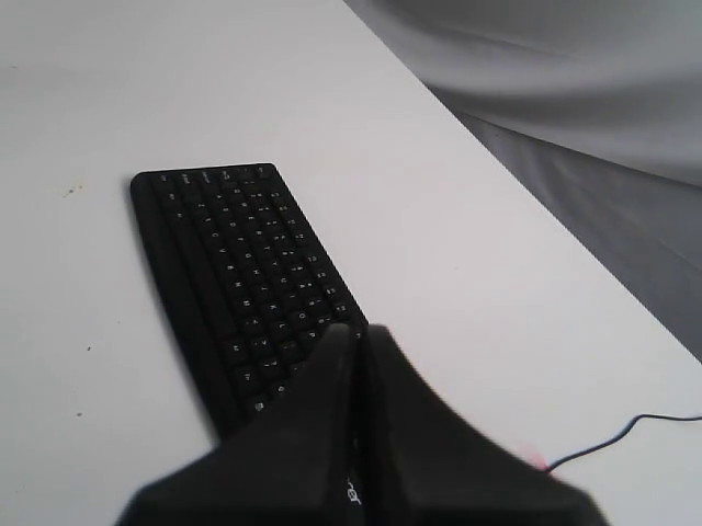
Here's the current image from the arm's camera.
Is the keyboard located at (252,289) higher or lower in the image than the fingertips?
Higher
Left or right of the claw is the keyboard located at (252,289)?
Left
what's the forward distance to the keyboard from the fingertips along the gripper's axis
0.293 metres
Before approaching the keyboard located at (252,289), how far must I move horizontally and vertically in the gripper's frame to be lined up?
Left 0.077 metres, down 0.115 metres
